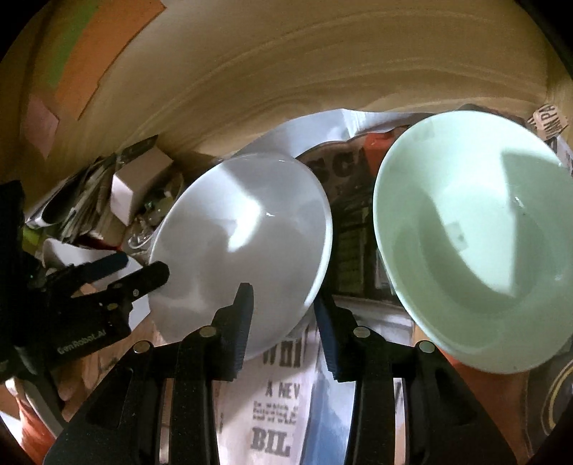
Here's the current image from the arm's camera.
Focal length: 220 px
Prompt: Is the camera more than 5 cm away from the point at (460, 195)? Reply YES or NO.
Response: YES

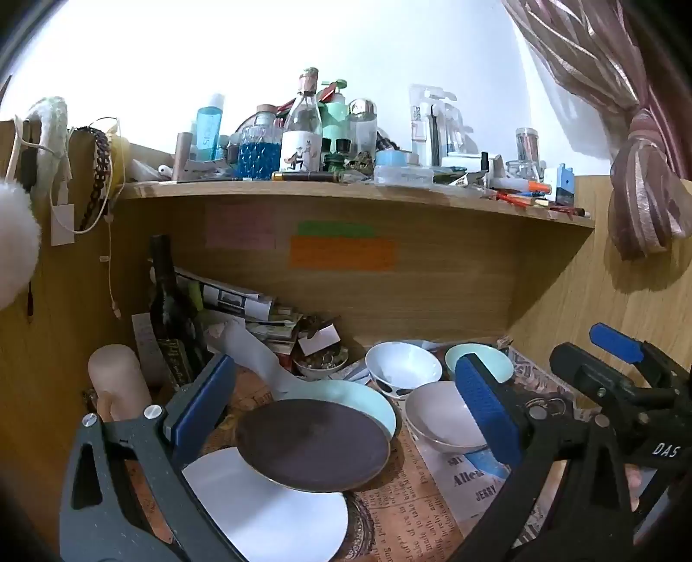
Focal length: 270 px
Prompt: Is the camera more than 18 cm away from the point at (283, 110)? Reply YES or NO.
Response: YES

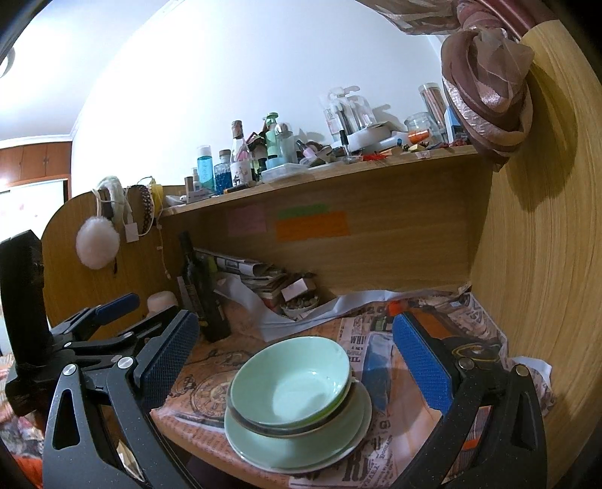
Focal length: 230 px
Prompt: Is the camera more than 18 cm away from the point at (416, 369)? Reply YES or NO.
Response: NO

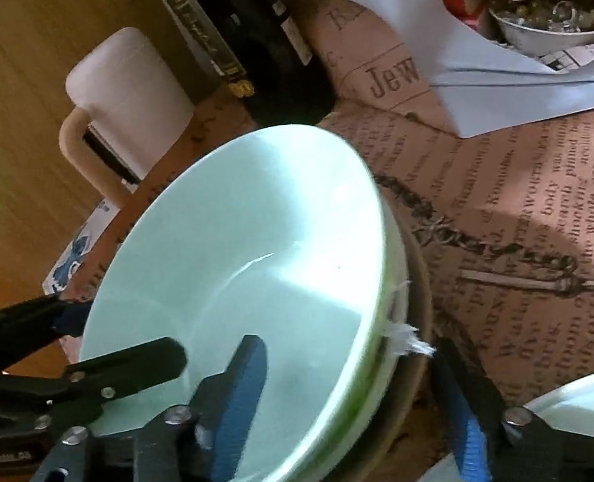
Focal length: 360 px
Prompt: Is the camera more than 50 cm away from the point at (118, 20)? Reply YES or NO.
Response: NO

